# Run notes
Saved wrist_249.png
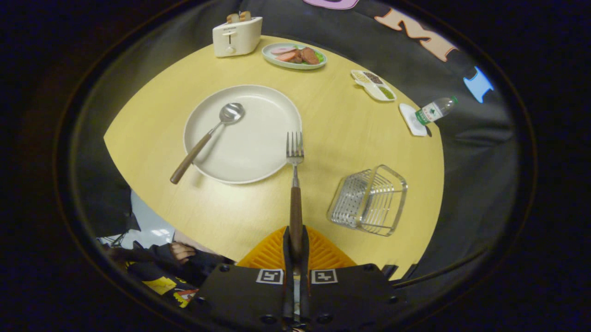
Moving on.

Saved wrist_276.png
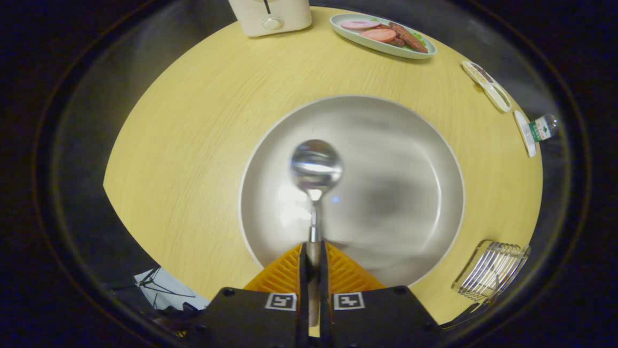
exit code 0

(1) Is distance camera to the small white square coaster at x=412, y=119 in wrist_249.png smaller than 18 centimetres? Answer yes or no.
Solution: no
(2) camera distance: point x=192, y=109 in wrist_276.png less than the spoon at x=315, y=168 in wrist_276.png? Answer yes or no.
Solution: no
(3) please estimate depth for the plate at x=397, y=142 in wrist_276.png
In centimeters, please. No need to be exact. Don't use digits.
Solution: fifteen centimetres
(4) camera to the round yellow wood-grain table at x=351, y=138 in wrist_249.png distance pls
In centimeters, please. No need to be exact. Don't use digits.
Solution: thirty-one centimetres
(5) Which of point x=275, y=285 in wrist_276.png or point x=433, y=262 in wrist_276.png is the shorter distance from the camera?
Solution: point x=275, y=285 in wrist_276.png
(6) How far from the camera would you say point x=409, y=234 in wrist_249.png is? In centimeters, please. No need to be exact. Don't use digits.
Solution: thirty centimetres
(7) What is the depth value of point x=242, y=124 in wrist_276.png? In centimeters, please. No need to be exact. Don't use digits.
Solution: eighteen centimetres
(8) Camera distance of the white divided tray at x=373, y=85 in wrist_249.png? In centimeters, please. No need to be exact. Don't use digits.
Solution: thirty-eight centimetres
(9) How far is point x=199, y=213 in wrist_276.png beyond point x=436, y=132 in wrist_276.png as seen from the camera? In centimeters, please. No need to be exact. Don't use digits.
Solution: three centimetres
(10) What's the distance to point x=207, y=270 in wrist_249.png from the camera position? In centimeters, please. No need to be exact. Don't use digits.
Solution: twenty-nine centimetres
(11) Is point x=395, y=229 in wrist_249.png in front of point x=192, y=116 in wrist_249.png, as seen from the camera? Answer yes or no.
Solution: no
